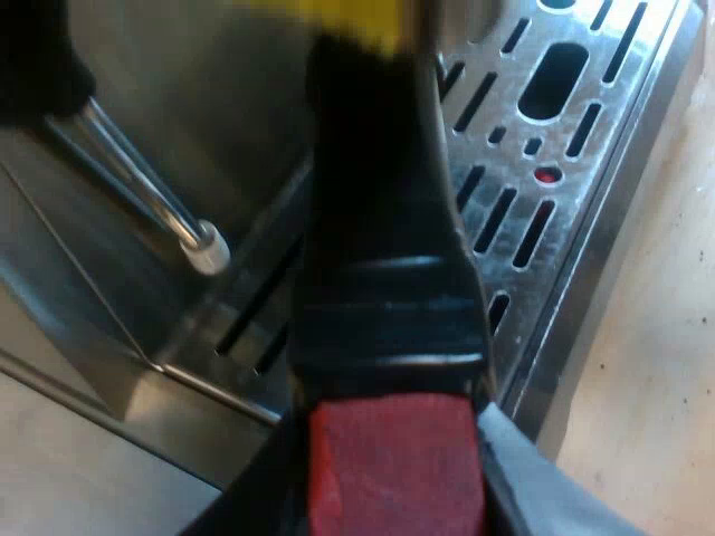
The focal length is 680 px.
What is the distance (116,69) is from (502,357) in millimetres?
146

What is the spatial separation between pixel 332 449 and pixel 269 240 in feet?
0.591

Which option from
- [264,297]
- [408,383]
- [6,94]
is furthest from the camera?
[264,297]

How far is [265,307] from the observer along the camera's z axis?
0.243 meters

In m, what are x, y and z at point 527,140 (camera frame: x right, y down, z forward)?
(0.067, -0.061, 0.284)

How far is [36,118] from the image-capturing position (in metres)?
0.137

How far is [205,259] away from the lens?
8.66 inches

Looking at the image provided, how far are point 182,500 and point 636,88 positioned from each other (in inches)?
9.77

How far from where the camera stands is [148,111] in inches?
7.32

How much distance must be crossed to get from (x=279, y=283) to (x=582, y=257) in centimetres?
11.3

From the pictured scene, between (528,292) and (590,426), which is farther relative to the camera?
(590,426)

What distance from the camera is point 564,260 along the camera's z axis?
25.1 centimetres

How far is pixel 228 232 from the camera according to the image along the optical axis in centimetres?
24.6

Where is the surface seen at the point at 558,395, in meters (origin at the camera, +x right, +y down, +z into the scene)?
(0.065, 0.037, 0.230)

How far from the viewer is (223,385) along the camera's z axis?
0.747 feet

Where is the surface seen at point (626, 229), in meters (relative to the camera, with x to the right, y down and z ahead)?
(0.104, -0.022, 0.273)

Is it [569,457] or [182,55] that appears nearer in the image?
[182,55]

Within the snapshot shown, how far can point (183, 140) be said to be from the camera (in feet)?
0.671

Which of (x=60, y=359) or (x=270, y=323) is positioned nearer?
(x=60, y=359)

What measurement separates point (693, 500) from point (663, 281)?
10.0 cm

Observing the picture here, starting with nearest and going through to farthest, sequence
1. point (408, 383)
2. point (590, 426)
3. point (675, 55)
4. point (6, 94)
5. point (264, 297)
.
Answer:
point (408, 383) → point (6, 94) → point (264, 297) → point (590, 426) → point (675, 55)

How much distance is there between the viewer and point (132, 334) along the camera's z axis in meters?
0.222

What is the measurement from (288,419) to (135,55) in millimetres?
117
